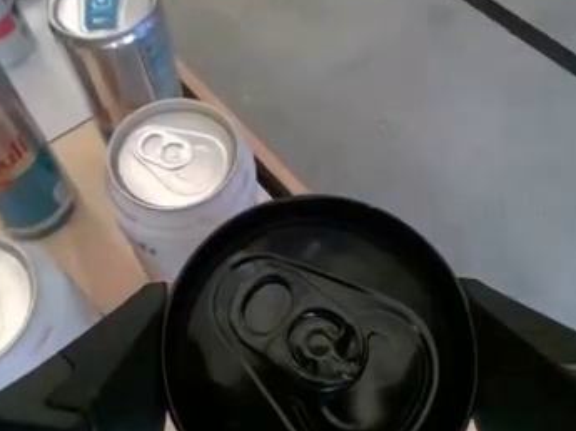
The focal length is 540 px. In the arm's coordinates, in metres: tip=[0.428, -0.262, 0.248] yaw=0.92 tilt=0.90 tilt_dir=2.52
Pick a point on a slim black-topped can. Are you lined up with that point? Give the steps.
Slim black-topped can: pixel (318, 349)
Spot straight below the gripper: (318, 316)
Gap right in the image ≈ -0.001 m
Gap up in the image ≈ -0.011 m
Image right, in the arm's axes = (cos(yaw), sin(yaw)) = (cos(0.92), sin(0.92)) = (0.606, 0.796)
Image up, in the arm's axes = (-sin(yaw), cos(yaw)) = (-0.796, 0.606)
Move = gap right × image right + gap up × image up = -0.001 × (0.606, 0.796) + (-0.011) × (-0.796, 0.606) = (0.008, -0.007) m
Target = tip + move = (0.428, -0.262) + (0.008, -0.007) = (0.436, -0.269) m
Length of the move = √(0.008² + (-0.007)²) = 0.011 m
Lined up (within 0.02 m)? 0.011 < 0.02, so yes
